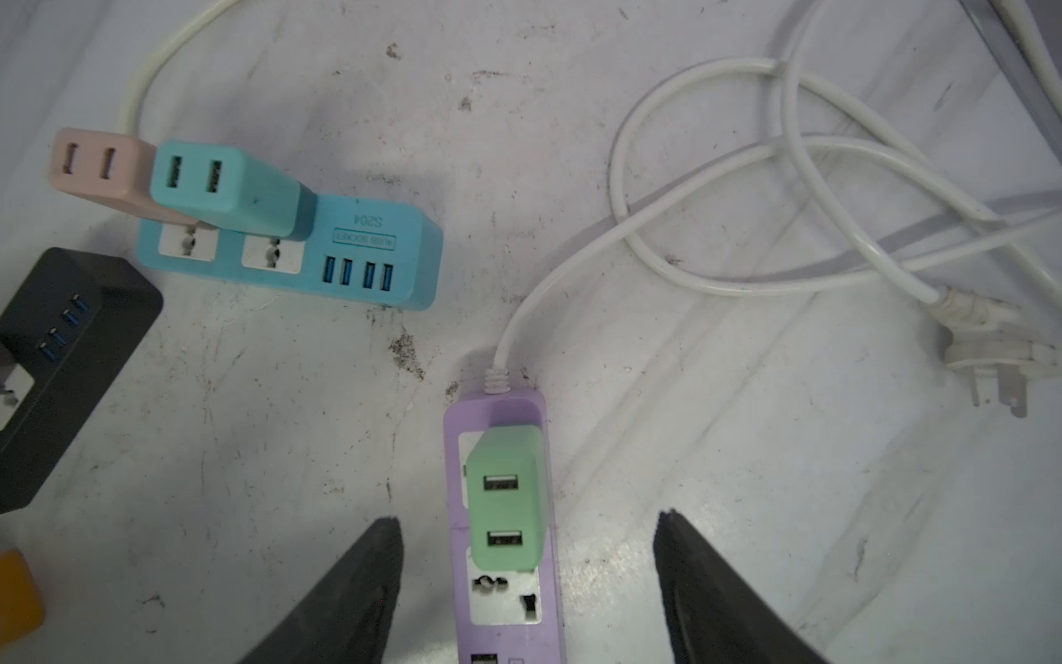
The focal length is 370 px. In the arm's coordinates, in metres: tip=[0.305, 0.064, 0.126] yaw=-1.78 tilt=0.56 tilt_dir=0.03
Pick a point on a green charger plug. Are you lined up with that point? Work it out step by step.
Green charger plug: pixel (506, 457)
Going straight down, the gripper lands at: (534, 483)
Error right in the picture ≈ -0.010 m
Error up in the picture ≈ 0.008 m
Picture right, in the arm's axes = (cos(yaw), sin(yaw)) = (cos(-1.78), sin(-1.78)) = (-0.208, -0.978)
Picture up, in the arm's axes = (-sin(yaw), cos(yaw)) = (0.978, -0.208)
Move = error right × picture right + error up × picture up = -0.010 × (-0.208, -0.978) + 0.008 × (0.978, -0.208) = (0.010, 0.008) m
Goal = tip + move = (0.305, 0.064) + (0.010, 0.008) = (0.315, 0.072) m
Length of the move = √(0.010² + 0.008²) = 0.013 m
Lined up (within 0.02 m)? 0.013 < 0.02, so yes
